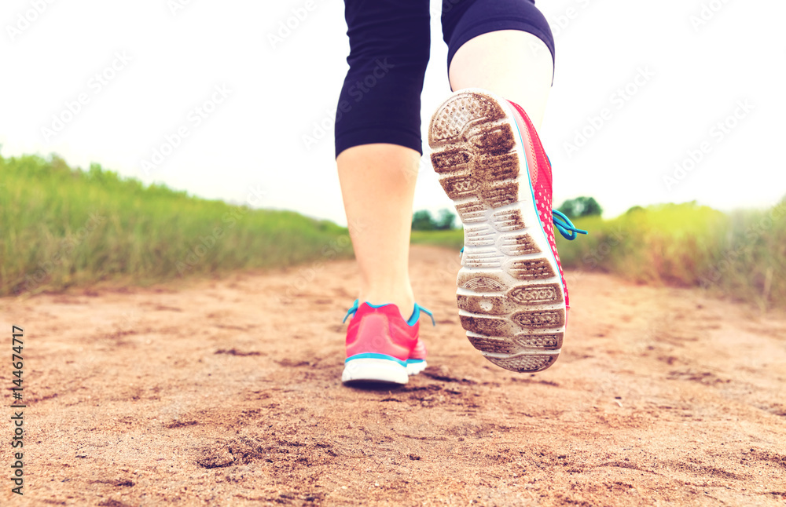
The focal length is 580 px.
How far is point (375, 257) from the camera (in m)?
0.682
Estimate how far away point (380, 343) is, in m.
0.670
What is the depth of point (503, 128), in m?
0.509
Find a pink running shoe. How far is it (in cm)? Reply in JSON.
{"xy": [504, 230], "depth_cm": 52.7}
